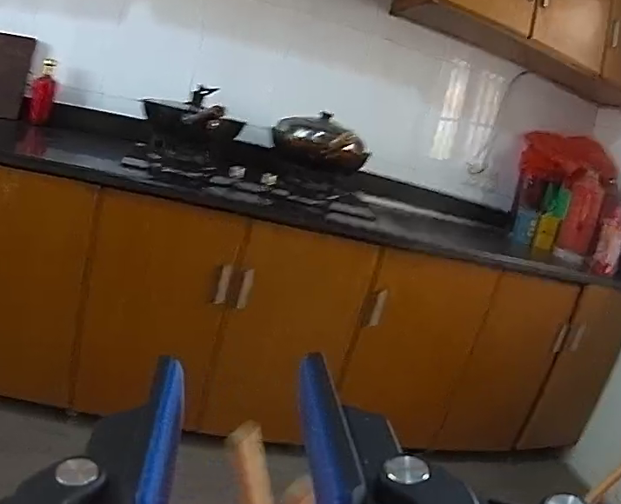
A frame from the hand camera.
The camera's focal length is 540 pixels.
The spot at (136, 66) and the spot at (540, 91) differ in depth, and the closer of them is the spot at (136, 66).
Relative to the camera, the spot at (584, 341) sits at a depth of 1.74 m.
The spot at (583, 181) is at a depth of 1.82 m.
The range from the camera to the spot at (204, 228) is 1.30 m.
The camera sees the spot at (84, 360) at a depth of 1.33 m.
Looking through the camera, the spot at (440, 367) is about 1.60 m away.
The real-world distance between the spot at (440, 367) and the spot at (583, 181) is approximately 0.90 m.
